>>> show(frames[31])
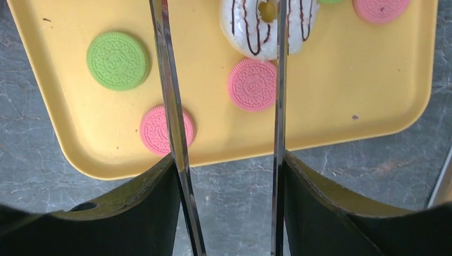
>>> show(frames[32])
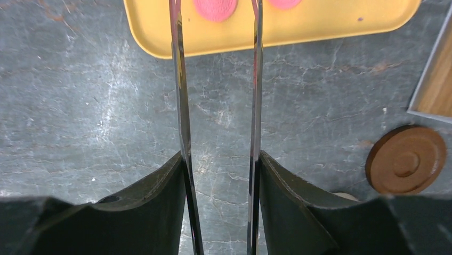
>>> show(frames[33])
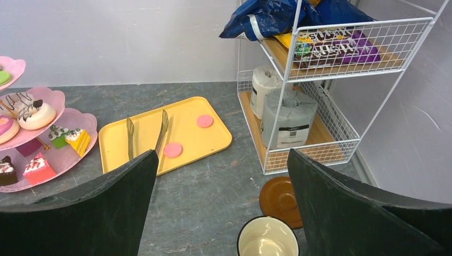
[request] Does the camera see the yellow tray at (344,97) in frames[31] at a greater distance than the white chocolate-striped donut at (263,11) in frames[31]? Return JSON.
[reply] {"value": true}
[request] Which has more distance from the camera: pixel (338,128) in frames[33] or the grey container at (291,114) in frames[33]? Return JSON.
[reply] {"value": "pixel (338,128) in frames[33]"}
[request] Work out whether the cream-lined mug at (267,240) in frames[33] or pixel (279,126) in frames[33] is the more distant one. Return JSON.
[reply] {"value": "pixel (279,126) in frames[33]"}
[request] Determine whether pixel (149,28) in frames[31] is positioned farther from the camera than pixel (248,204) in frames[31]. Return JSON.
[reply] {"value": false}
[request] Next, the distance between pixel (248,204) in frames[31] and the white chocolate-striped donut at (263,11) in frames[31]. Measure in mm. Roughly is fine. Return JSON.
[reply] {"value_mm": 172}
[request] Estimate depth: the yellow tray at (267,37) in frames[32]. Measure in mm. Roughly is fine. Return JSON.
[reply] {"value_mm": 249}
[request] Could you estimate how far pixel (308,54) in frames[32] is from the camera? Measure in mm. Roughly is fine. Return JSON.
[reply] {"value_mm": 263}
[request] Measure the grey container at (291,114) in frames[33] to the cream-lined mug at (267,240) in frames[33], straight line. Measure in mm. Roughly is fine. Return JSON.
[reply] {"value_mm": 240}
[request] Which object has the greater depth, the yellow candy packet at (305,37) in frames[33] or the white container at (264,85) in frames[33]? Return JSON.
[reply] {"value": "white container"}
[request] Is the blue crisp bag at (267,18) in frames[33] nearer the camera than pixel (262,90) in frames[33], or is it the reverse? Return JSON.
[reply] {"value": "blue crisp bag at (267,18) in frames[33]"}
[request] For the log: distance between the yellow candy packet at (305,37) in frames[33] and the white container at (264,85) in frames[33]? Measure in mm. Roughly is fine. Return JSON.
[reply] {"value_mm": 181}
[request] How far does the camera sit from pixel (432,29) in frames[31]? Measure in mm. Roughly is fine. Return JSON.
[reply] {"value_mm": 200}
